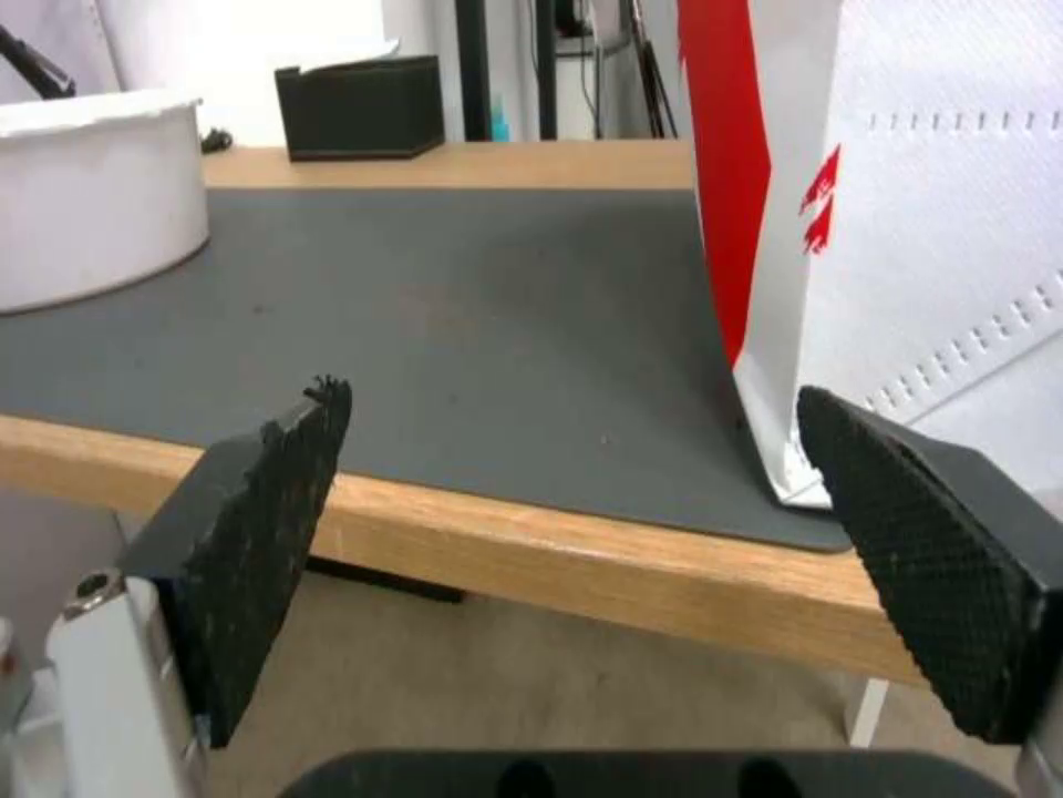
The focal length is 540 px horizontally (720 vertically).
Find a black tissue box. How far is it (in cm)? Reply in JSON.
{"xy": [371, 109], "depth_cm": 75.1}
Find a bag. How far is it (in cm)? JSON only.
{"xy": [880, 136], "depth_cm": 18.0}
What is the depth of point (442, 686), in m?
1.10
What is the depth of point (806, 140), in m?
0.19
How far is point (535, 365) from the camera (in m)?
0.30
